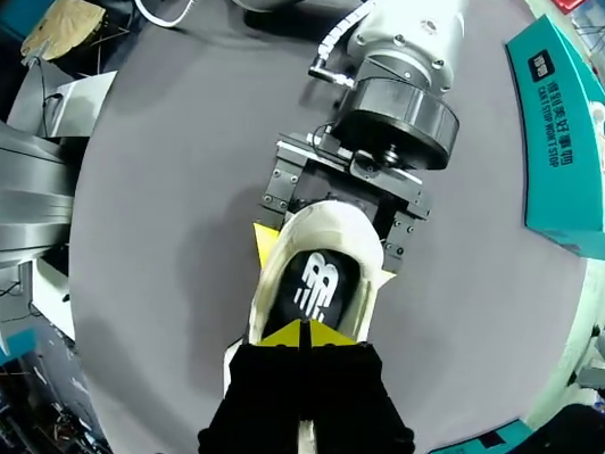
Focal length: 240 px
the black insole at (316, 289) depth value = 0.186 m.
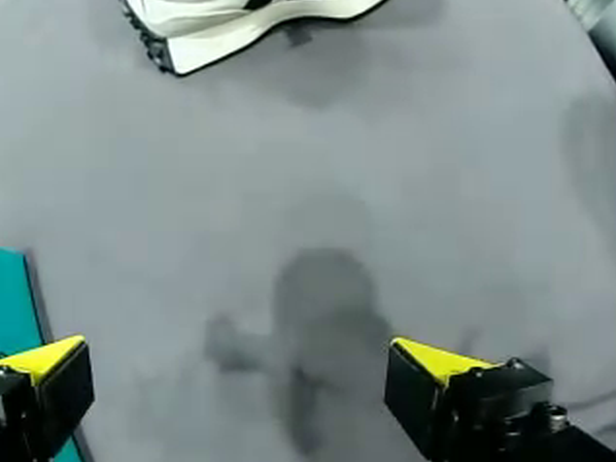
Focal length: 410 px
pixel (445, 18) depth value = 0.344 m.
